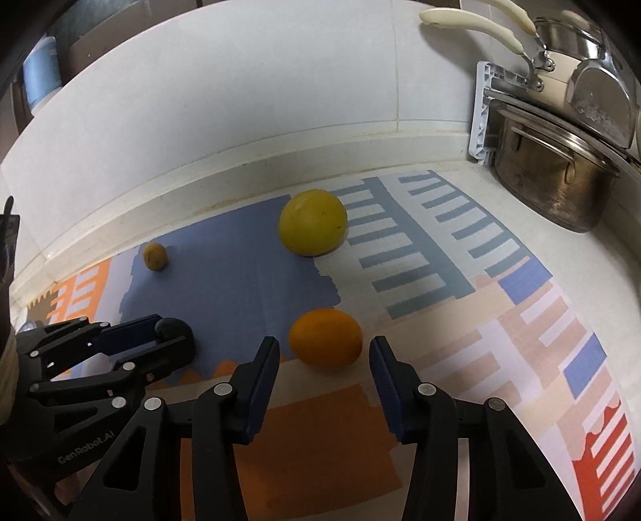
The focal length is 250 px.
**Question:** From this photo, how wide is the orange at pixel x=325, y=339?
Options: 2.5 cm | 3.7 cm
**Answer:** 3.7 cm

**Question:** Please work out how wide the lemon at pixel x=312, y=223 is.
Options: 17.5 cm | 4.9 cm | 9.2 cm
**Answer:** 4.9 cm

**Question:** Compute the depth of the lemon at pixel x=312, y=223 in camera coordinates.
Options: 16.3 cm | 8.9 cm
**Answer:** 16.3 cm

**Question:** So how far away from us is the orange at pixel x=325, y=339 in this picture?
Options: 11.3 cm | 7.7 cm
**Answer:** 11.3 cm

